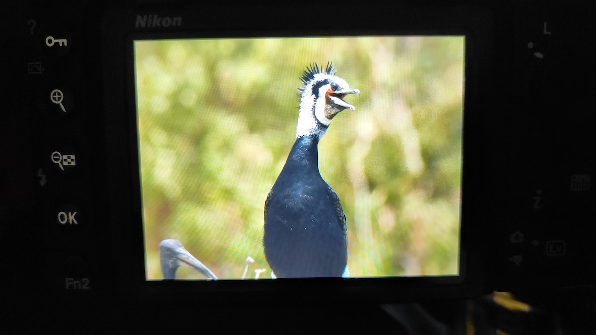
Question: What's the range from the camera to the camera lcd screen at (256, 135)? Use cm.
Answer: 9.7

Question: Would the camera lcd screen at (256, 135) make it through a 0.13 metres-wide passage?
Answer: yes

